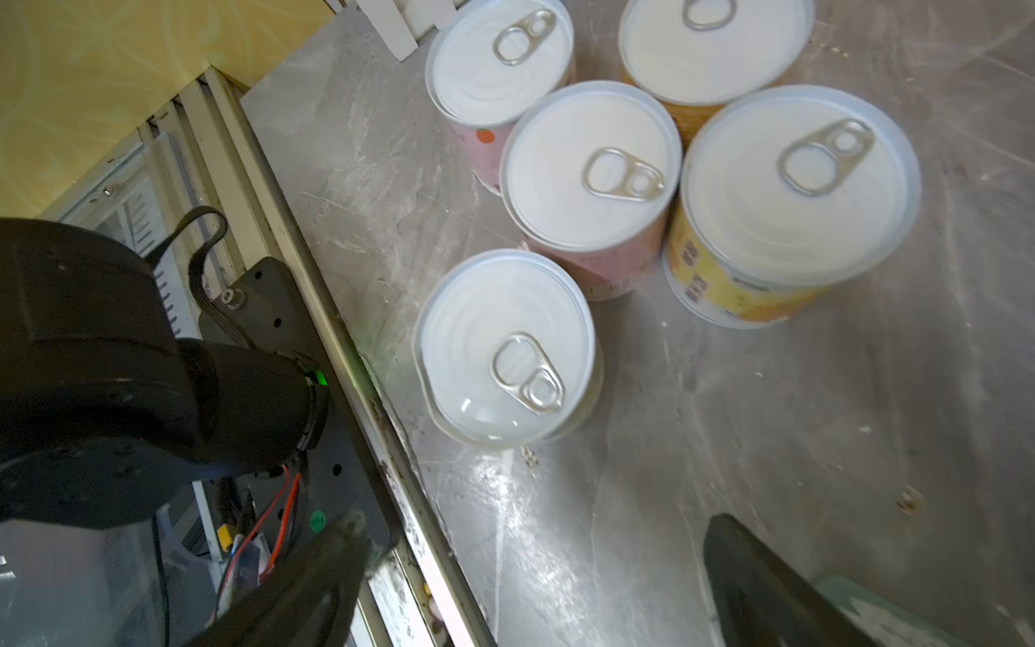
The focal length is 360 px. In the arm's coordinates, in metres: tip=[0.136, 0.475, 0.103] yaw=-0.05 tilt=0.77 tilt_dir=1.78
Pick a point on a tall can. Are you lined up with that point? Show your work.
Tall can: pixel (501, 57)
Where the gripper would land if lowered vertically: (573, 486)
Gap right in the picture ≈ -0.022 m
Gap up in the picture ≈ 0.187 m
Picture right, in the arm's axes = (cos(yaw), sin(yaw)) = (cos(-0.05), sin(-0.05)) = (0.999, -0.050)
Picture up, in the arm's axes = (-sin(yaw), cos(yaw)) = (0.050, 0.999)
Move = gap right * picture right + gap up * picture up = -0.022 * (0.999, -0.050) + 0.187 * (0.050, 0.999) = (-0.013, 0.188) m
New position = tip + move = (0.136, 0.475) + (-0.013, 0.188) = (0.123, 0.663) m
Distance to move = sqrt((-0.013)^2 + 0.188^2) = 0.188 m
Lined up (within 0.02 m)? 0.188 >= 0.02, so no
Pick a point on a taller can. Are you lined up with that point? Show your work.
Taller can: pixel (702, 50)
Where the gripper would land if lowered vertically: (573, 486)
Gap right in the picture ≈ 0.067 m
Gap up in the picture ≈ 0.171 m
Picture right, in the arm's axes = (cos(yaw), sin(yaw)) = (cos(-0.05), sin(-0.05)) = (0.999, -0.050)
Picture up, in the arm's axes = (-sin(yaw), cos(yaw)) = (0.050, 0.999)
Move = gap right * picture right + gap up * picture up = 0.067 * (0.999, -0.050) + 0.171 * (0.050, 0.999) = (0.075, 0.167) m
New position = tip + move = (0.136, 0.475) + (0.075, 0.167) = (0.211, 0.642) m
Distance to move = sqrt(0.075^2 + 0.167^2) = 0.183 m
Lined up (within 0.02 m)? 0.183 >= 0.02, so no
